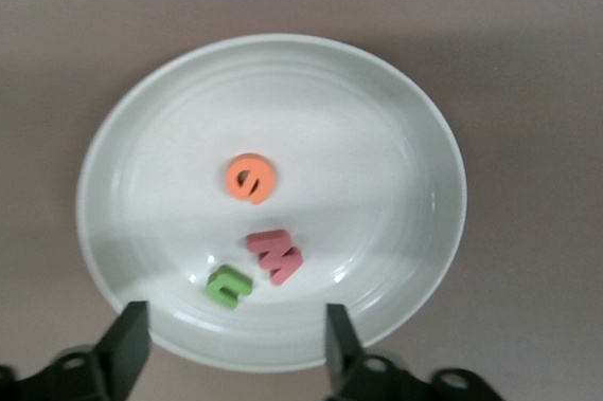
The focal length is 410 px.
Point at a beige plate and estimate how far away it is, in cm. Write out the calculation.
Position in the image: (137, 119)
Edge pixels: (76, 203), (465, 203)
Apparent size = 465 - 76 = 389 px
Physical size ≈ 19.5 cm
Depth = focal length · physical size / apparent size = 410 · 19.5 / 389 = 20.6 cm
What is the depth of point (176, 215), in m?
0.228
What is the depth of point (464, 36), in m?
0.199
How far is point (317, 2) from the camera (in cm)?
19.0
